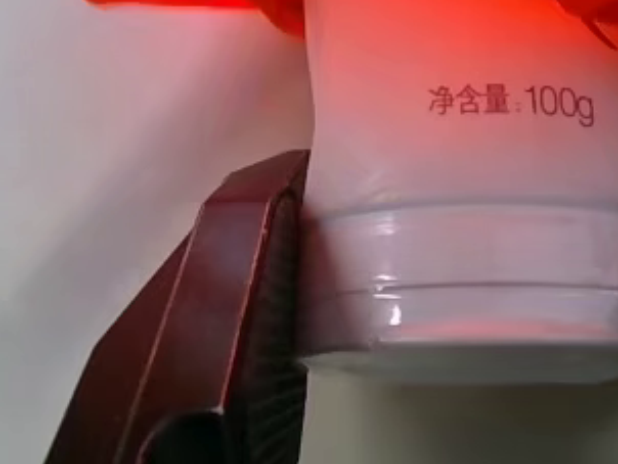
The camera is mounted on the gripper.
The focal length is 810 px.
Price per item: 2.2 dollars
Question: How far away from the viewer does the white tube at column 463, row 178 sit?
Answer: 2.9 inches

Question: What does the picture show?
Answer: A dark gripper jaw with a ridged inner face is beside a white container printed with Chinese text, with something bright red-orange along the top edge.

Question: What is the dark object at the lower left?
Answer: A gripper jaw

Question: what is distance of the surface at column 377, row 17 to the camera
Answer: 3.2 inches

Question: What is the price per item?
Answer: The price per item is 2.2 dollars.

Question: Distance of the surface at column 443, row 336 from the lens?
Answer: 2.8 inches

